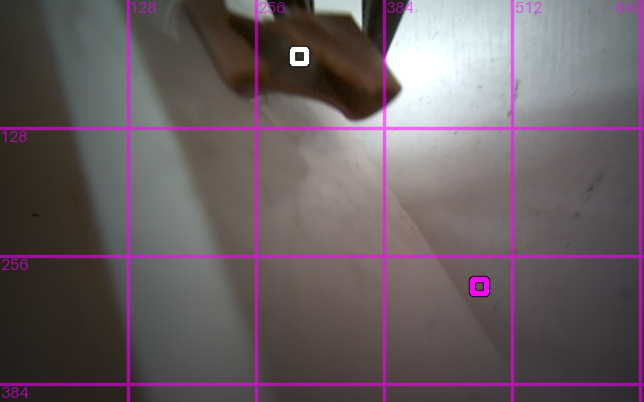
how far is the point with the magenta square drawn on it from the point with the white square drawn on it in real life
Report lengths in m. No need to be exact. Around 0.13 metres
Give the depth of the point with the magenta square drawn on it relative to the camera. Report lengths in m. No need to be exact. Around 0.14 metres
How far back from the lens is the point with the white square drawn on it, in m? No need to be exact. Around 0.07 metres
